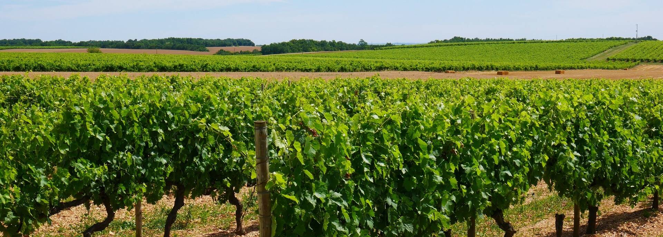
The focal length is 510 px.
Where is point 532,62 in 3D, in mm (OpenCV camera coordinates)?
(26153, -7261, 66125)

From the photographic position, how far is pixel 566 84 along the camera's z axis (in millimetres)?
13281

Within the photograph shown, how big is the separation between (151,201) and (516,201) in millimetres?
4282

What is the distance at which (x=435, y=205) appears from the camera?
4.93 m

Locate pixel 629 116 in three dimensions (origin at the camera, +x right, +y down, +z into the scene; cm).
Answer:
(438, -3, 749)

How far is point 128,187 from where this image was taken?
5.56m

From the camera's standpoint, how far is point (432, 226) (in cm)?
484

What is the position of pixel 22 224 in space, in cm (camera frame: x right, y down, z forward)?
(-293, 101, 483)

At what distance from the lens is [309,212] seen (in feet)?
12.6

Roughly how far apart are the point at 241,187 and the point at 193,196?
0.65 m

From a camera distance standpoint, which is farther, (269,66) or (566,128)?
(269,66)

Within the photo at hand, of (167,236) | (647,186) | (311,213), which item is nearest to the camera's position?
(311,213)

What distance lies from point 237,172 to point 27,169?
2289 mm

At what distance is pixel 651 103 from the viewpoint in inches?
326

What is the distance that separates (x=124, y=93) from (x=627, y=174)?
22.0 ft

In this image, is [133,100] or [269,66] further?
[269,66]

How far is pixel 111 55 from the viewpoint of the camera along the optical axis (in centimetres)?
5319

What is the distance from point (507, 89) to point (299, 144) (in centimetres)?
890

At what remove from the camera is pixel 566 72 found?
5066 centimetres

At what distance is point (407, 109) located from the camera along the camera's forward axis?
5.16 meters

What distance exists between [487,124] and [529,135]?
1150 mm

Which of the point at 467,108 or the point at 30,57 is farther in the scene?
the point at 30,57

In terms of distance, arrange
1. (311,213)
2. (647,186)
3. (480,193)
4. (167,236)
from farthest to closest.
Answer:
(647,186)
(167,236)
(480,193)
(311,213)
